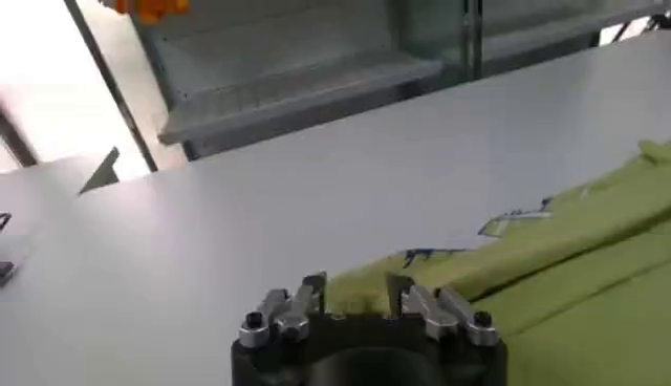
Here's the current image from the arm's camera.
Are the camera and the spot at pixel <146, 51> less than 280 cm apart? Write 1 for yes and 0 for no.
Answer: 1
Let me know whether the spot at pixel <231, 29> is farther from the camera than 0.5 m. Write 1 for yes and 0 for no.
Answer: 1
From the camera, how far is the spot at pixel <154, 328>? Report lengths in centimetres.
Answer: 27.9
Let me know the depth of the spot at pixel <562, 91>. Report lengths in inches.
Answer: 21.7
